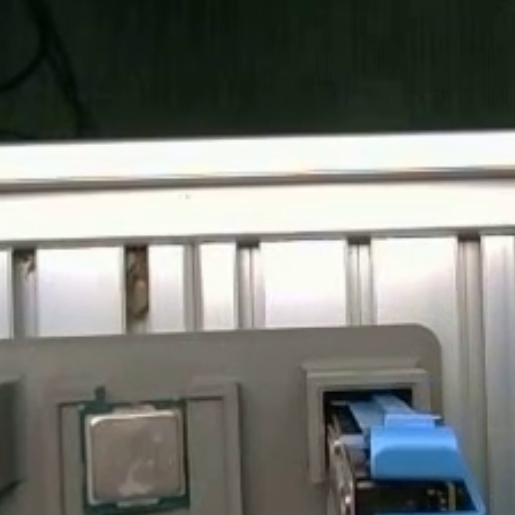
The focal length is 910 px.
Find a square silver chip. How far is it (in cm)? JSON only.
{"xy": [136, 440], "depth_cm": 30.3}
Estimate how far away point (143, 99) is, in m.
1.15
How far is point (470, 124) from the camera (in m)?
1.17
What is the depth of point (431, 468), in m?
0.16
